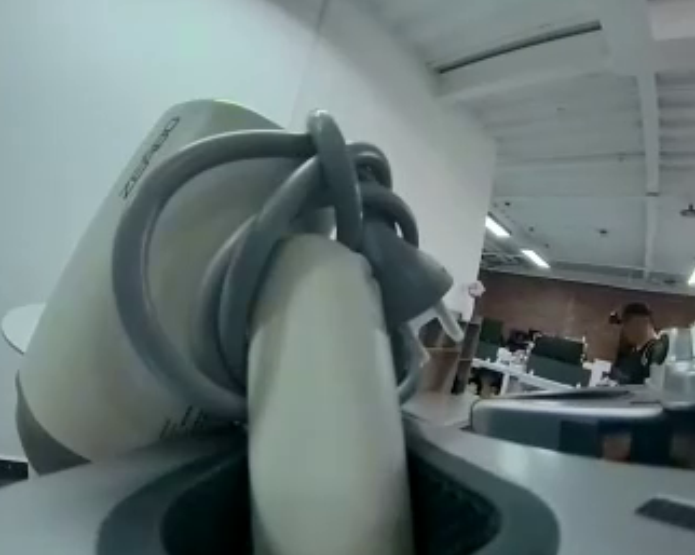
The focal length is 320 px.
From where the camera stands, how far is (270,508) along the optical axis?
6.6cm

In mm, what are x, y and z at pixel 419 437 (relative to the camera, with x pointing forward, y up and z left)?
(87, -45, -21)

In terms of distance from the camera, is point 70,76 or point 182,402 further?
point 70,76

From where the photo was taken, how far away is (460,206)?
7.460ft

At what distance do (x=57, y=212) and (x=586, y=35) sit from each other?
2.475 meters

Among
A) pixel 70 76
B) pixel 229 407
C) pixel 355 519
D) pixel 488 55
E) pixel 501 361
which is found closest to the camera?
pixel 355 519

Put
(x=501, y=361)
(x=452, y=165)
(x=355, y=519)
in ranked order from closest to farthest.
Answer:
(x=355, y=519), (x=452, y=165), (x=501, y=361)

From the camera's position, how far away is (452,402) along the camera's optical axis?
202.7 cm

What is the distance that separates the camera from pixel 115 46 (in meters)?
0.793

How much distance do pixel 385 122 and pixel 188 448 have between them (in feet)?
6.058

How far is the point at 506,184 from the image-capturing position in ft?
10.938

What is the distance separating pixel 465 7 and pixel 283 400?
2.038 meters

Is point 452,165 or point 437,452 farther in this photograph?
point 452,165

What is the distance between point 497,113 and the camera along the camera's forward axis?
2.226 meters

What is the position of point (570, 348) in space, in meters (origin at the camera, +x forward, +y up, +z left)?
(3.387, -0.831, -2.576)

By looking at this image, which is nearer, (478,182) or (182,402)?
(182,402)

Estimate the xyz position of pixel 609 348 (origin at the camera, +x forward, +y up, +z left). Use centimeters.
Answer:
(459.0, -118.8, -429.5)

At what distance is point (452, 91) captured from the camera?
1.875 metres

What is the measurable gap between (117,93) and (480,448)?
1.282 metres

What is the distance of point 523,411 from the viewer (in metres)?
0.161

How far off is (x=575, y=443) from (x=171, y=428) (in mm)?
171

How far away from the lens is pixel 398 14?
4.961 feet

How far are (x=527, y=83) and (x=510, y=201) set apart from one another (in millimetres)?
2368
